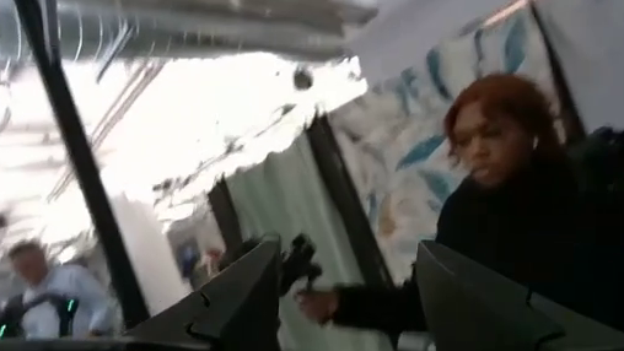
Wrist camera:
Query: camera distance: the spot at x=616, y=28 less than the spot at x=182, y=188? (yes/no)
Result: Yes.
Query: The spot at x=150, y=114 or the spot at x=407, y=227, which one's closer?
Result: spot at x=407, y=227
Query: What's the camera depth reading for the spot at x=377, y=221 in feet?
Result: 8.1
Query: Depth-wise, the spot at x=396, y=177 or the spot at x=170, y=257: which comes first?
Result: spot at x=396, y=177
Query: Straight-line distance, the spot at x=377, y=221 to the spot at x=407, y=227 in feet?
Result: 0.6
Query: What distance is there between the spot at x=170, y=257 and the spot at x=150, y=114 in feet?
Result: 4.8
